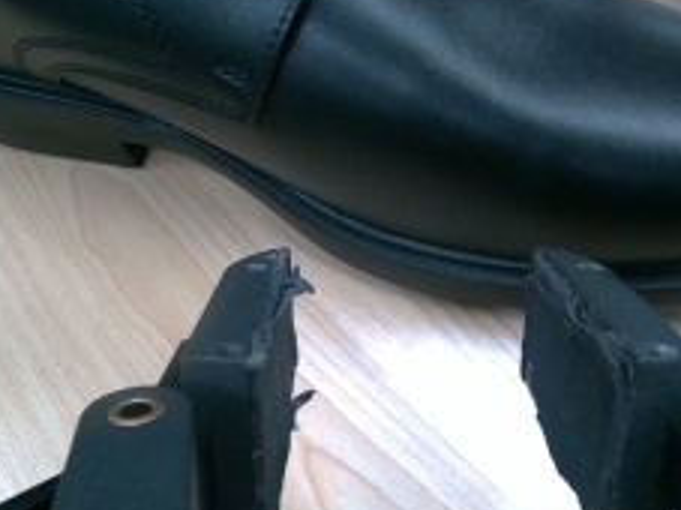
I want to know how far the spot at (457,247) is from the camera. In meters, please. Answer in a sentence. -> It's roughly 0.163 m from the lens.
Can you measure the spot at (646,451) to the spot at (679,412) (meters)? Tell me briefly. -> Estimated: 0.006 m.
Quick one: depth of the spot at (646,451) (meters)? Tell me briefly. -> Roughly 0.073 m.
For the log: distance between the spot at (136,496) and the spot at (457,247) (meters)? Tell me briefly. -> Just about 0.116 m.
When you look at this picture and think about how far things are from the camera, which would you say is nearer, the spot at (136,496) or the spot at (445,145)? Tell me briefly. -> The spot at (136,496).
